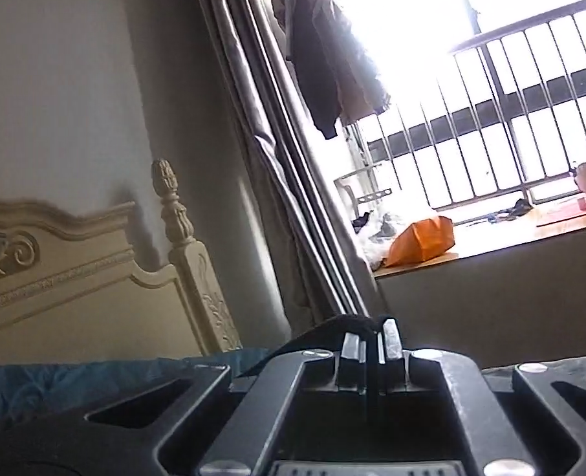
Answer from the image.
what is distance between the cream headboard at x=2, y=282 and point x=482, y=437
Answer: Estimated: 140 cm.
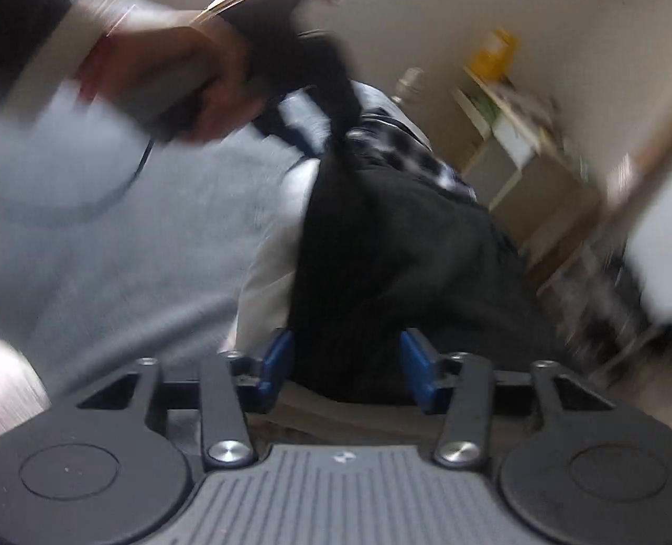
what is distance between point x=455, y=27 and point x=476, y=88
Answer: Estimated: 32 cm.
